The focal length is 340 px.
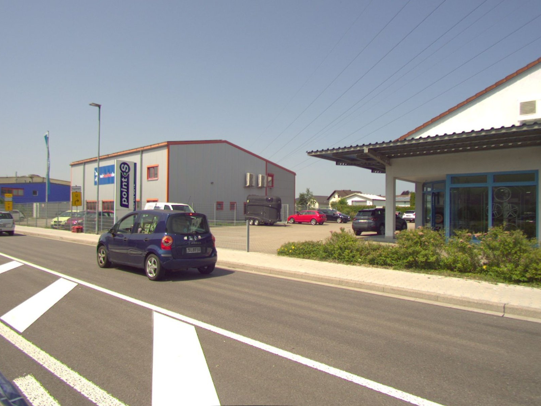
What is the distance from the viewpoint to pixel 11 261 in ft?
31.3

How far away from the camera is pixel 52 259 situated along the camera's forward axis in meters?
10.4

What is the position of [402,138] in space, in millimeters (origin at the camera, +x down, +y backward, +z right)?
(-2615, -14416, 5531)

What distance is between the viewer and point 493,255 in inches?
312

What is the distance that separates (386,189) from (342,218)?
24579 mm

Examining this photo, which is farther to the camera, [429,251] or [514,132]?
[514,132]

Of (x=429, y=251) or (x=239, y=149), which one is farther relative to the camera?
(x=239, y=149)

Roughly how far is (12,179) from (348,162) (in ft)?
290

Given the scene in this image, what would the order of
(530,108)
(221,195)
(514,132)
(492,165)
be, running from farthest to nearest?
(221,195) > (492,165) > (530,108) > (514,132)

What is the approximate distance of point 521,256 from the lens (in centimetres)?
744

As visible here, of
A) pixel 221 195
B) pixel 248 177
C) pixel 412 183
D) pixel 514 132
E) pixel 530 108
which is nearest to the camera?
pixel 514 132

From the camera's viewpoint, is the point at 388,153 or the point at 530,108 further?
the point at 388,153

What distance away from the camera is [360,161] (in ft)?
54.8

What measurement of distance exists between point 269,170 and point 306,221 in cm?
962

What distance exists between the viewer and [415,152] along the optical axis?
44.2 ft

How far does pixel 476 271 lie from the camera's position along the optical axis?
26.1 feet

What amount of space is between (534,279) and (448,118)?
8.04m

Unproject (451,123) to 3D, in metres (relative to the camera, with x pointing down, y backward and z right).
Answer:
(-3.01, -13.41, 7.00)

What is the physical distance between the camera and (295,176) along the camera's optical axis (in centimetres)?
4553

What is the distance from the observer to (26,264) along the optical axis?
30.1ft

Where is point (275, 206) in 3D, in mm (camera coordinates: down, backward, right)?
(320, -30933, 428)

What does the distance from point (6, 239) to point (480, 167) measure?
22.9 metres

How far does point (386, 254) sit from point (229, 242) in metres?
4.51
